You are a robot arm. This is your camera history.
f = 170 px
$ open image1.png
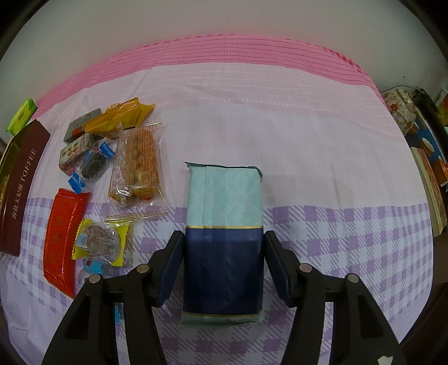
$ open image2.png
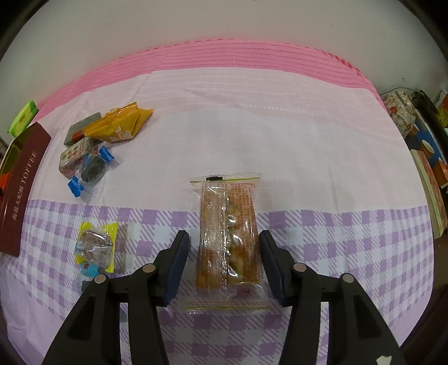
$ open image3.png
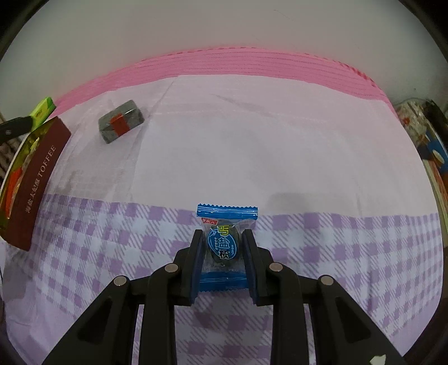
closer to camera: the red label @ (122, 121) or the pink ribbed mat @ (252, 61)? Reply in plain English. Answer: The red label is nearer the lens.
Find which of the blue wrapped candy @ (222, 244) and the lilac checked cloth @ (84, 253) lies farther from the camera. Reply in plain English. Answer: It would be the lilac checked cloth.
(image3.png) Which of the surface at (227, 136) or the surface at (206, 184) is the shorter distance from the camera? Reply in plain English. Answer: Looks like the surface at (206, 184).
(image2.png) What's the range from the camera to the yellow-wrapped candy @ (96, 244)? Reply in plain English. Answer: The yellow-wrapped candy @ (96, 244) sits about 0.102 meters away.
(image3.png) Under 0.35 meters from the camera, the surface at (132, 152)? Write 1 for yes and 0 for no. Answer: 1
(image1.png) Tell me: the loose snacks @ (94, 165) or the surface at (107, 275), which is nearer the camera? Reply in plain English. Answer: The surface at (107, 275), by the look of it.
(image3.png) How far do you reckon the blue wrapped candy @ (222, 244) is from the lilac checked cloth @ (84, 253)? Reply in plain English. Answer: Roughly 0.143 meters in a straight line.
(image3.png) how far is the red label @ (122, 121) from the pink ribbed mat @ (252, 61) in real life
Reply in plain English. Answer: Best guess: 0.272 meters.
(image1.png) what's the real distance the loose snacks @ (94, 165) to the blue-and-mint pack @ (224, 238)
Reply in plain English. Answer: My estimate is 0.145 meters.
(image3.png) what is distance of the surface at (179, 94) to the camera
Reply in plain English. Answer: Somewhere near 0.228 meters.
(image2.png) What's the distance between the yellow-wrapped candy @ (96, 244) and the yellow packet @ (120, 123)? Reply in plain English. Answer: About 0.121 meters.
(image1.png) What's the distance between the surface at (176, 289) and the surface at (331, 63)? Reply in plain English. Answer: The distance is about 0.465 meters.
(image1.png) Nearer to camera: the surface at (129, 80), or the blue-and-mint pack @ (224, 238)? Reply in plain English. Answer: The blue-and-mint pack @ (224, 238), I think.
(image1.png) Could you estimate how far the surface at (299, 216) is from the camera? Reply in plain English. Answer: 0.129 meters.
